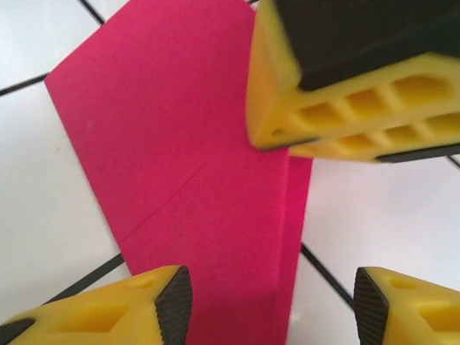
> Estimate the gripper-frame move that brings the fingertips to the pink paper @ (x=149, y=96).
left by 5.0 cm; up by 3.3 cm; forward by 6.5 cm
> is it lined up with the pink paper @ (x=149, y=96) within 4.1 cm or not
no
